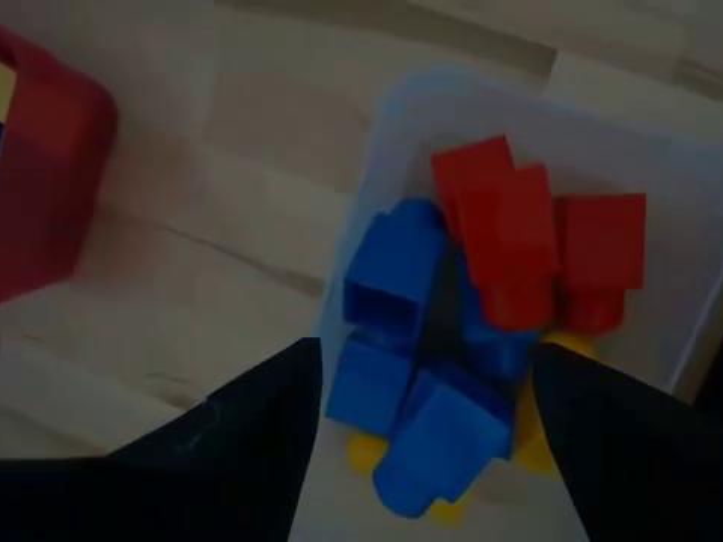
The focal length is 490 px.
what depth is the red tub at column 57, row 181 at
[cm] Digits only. 23.2
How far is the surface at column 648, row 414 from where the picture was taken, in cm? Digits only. 6.8
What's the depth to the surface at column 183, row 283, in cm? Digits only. 26.2
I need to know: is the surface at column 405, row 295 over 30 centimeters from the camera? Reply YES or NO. NO
